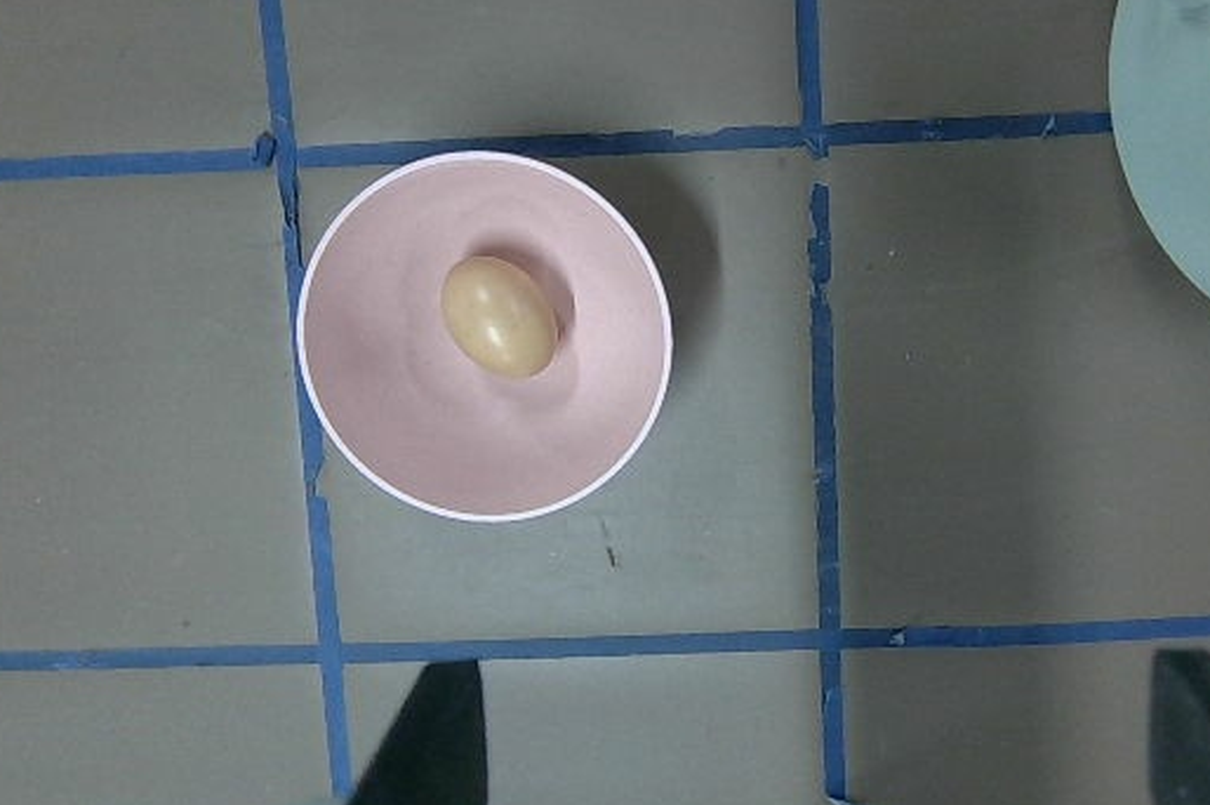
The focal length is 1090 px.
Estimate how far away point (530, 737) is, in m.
0.528
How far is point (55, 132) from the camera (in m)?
0.493
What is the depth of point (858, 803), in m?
0.529
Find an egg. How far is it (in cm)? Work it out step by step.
Pixel: (495, 311)
Opposite edges: (453, 270), (547, 365)
Apparent size = √((547 - 453)² + (365 - 270)²) = 134 px
Real size ≈ 5.8 cm
Depth = focal length · real size / apparent size = 1090 · 5.8 / 134 = 47.2 cm
